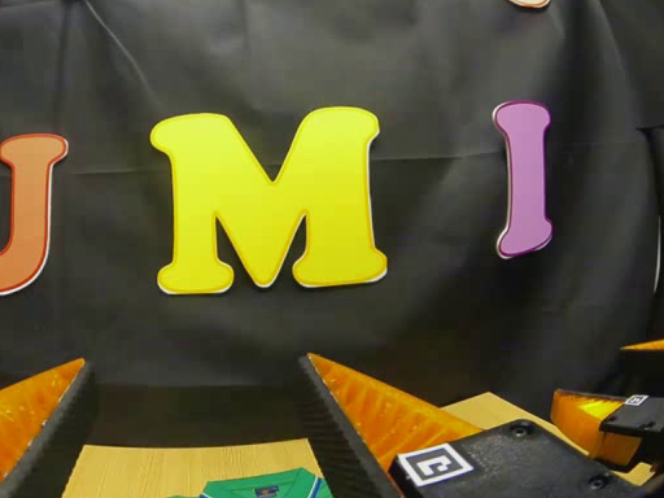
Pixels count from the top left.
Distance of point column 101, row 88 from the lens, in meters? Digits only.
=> 0.564
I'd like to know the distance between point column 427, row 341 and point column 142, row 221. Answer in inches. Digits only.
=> 20.6
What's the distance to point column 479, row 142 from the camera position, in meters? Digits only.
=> 0.630
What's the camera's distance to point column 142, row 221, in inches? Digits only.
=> 22.6
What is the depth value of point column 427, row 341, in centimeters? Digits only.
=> 69.5
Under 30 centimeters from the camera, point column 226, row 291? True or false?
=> false
